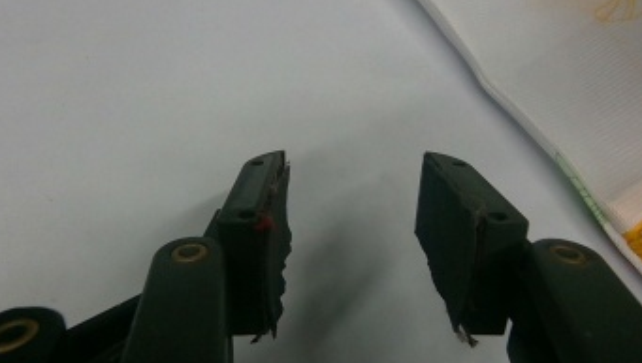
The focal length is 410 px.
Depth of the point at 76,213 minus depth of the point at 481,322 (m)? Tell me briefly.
Estimated 0.065 m.
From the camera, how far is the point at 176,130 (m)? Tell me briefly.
It's 0.152 m away.
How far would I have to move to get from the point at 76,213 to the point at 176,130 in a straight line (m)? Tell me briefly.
Around 0.045 m.
